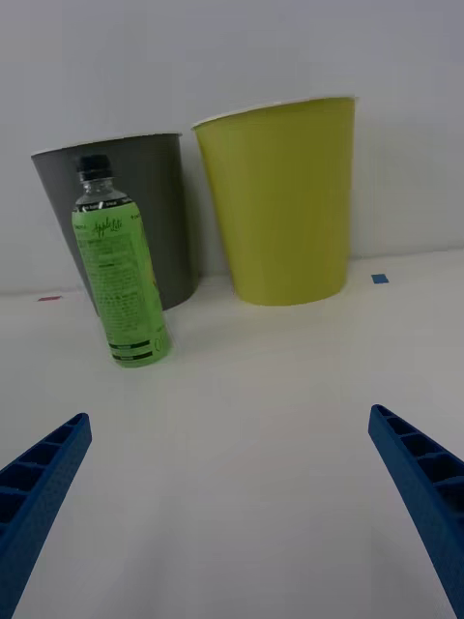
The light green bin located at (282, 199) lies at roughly 17.0 inches from the camera.
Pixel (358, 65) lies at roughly 20.1 inches from the camera.
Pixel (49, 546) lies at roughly 8.4 inches from the camera.
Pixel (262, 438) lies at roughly 10.6 inches from the camera.
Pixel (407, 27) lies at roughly 19.2 inches from the camera.
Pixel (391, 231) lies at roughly 23.8 inches from the camera.
